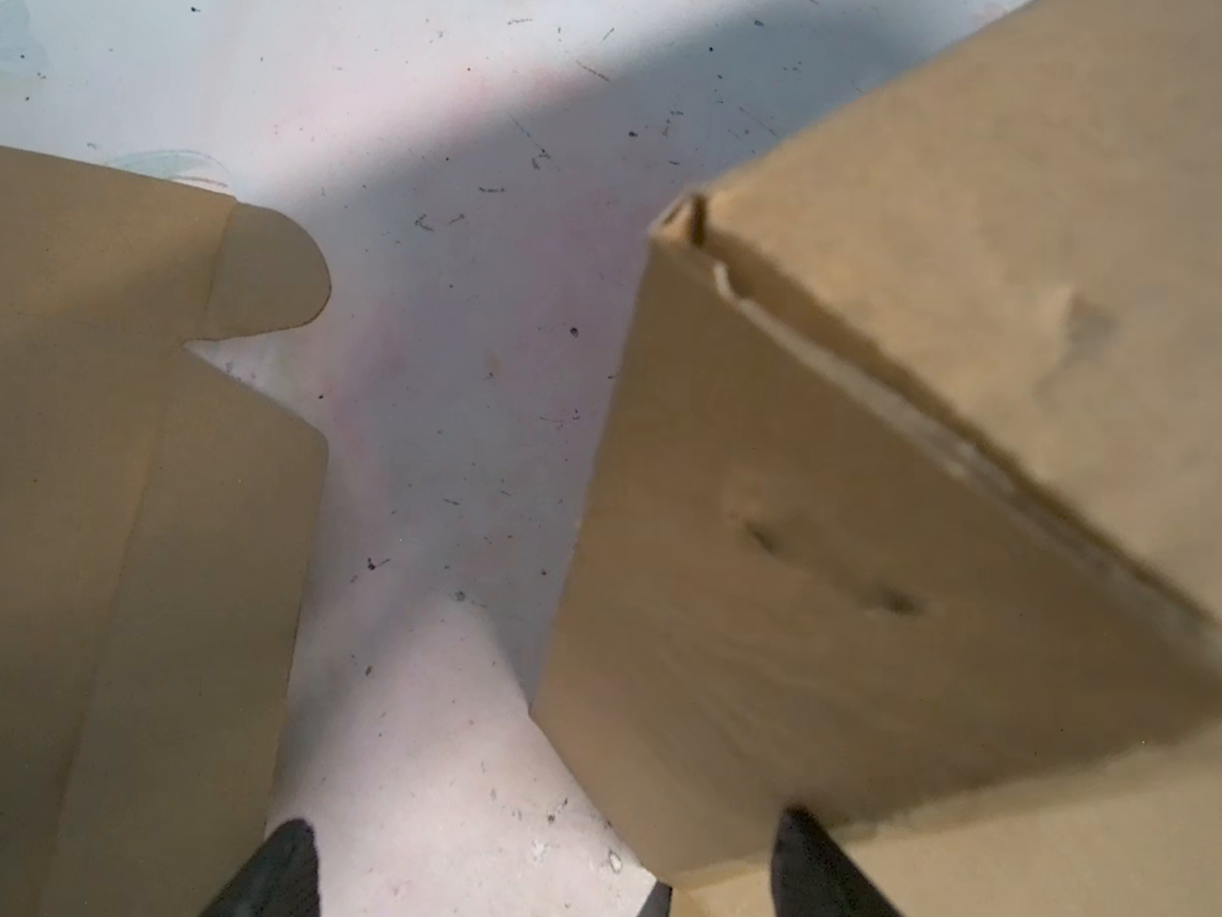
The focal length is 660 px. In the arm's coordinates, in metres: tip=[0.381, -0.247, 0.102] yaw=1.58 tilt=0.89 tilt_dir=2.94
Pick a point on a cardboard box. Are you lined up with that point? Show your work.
Cardboard box: at (1083, 488)
Going straight down, the gripper lands at: (446, 808)
Gap right in the picture ≈ 0.024 m
Gap up in the picture ≈ 0.027 m
Picture right, in the arm's axes = (cos(yaw), sin(yaw)) = (cos(1.58), sin(1.58)) = (-0.009, 1.000)
Picture up, in the arm's axes = (-sin(yaw), cos(yaw)) = (-1.000, -0.009)
Move = gap right × picture right + gap up × picture up = 0.024 × (-0.009, 1.000) + 0.027 × (-1.000, -0.009) = (-0.027, 0.024) m
Goal = tip + move = (0.381, -0.247) + (-0.027, 0.024) = (0.354, -0.223) m
Distance to move = √((-0.027)² + 0.024²) = 0.036 m
Lined up (within 0.02 m)? 0.036 ≥ 0.02, so no
